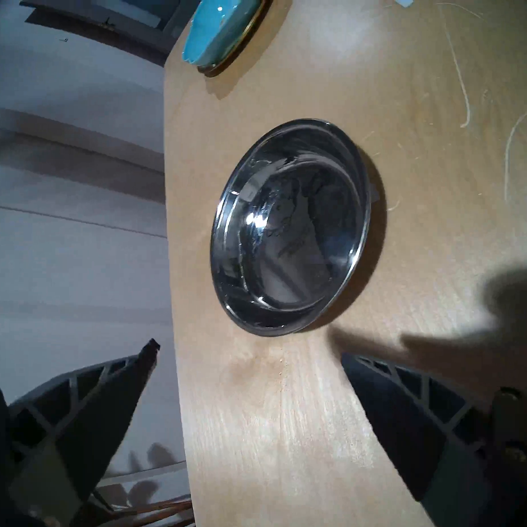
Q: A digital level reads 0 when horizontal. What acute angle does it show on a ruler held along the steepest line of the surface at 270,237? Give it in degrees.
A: approx. 1 deg
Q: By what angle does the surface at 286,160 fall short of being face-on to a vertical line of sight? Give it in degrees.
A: approx. 54 deg
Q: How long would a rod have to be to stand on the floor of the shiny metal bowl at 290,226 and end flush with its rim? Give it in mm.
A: approx. 38 mm
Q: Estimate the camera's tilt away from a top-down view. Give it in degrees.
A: approx. 49 deg
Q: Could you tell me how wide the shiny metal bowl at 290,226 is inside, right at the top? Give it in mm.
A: approx. 183 mm
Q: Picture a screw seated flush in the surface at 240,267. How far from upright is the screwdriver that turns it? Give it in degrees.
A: approx. 51 deg
